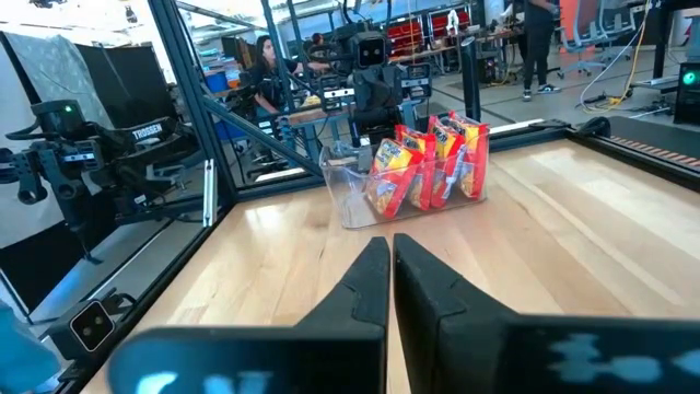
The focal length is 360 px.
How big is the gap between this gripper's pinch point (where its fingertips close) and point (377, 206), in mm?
419

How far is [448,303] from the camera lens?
0.065 m

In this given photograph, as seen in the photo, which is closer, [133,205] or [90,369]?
[90,369]

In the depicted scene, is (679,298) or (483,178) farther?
(483,178)

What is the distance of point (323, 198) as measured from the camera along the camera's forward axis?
27.17 inches

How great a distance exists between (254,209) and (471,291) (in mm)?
682

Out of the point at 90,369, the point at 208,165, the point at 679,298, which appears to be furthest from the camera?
the point at 208,165

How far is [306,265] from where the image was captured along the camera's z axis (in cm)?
46.9

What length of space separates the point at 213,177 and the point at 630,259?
0.688 meters

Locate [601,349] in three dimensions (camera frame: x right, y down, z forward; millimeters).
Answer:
(26, 15, 36)

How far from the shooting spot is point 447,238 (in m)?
0.458

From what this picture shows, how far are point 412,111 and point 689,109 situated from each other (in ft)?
9.874

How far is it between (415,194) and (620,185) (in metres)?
0.279

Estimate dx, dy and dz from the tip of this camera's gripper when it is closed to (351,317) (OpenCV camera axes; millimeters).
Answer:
(-10, 2, -49)

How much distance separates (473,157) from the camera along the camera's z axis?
51.5 cm

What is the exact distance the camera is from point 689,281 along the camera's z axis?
303 millimetres

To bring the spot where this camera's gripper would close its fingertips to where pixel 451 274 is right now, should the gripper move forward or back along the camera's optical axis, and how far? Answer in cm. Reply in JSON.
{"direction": "back", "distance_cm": 3.1}

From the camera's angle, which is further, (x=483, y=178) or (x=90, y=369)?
(x=483, y=178)

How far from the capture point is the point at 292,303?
0.399 meters

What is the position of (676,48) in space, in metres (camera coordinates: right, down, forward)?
(3.051, -1.376, 3.276)

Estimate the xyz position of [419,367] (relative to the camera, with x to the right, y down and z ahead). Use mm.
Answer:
(15, 36, 75)

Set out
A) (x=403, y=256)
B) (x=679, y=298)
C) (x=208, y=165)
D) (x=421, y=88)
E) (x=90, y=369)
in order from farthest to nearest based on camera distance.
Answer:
(x=208, y=165)
(x=421, y=88)
(x=90, y=369)
(x=679, y=298)
(x=403, y=256)

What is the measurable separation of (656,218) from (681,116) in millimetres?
3024

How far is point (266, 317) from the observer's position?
15.16 inches

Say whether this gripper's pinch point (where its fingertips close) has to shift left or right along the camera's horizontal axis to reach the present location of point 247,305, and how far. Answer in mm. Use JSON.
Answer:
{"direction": "left", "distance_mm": 126}

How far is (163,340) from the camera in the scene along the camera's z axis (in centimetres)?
3.5

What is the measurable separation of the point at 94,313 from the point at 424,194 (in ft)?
1.442
